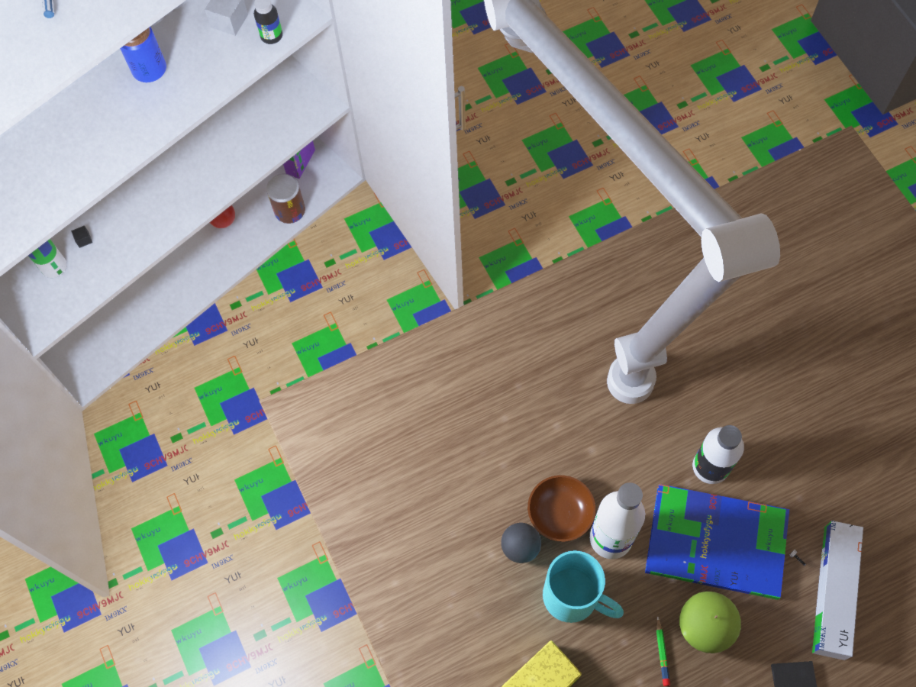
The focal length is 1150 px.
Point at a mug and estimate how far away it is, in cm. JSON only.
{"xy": [577, 588], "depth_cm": 158.5}
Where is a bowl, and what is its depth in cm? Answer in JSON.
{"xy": [561, 507], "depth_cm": 162.9}
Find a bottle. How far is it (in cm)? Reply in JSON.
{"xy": [617, 521], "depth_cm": 145.5}
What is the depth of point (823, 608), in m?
1.53
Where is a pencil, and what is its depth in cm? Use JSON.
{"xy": [662, 654], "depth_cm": 154.4}
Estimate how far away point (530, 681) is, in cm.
150.9
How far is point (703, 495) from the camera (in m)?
1.62
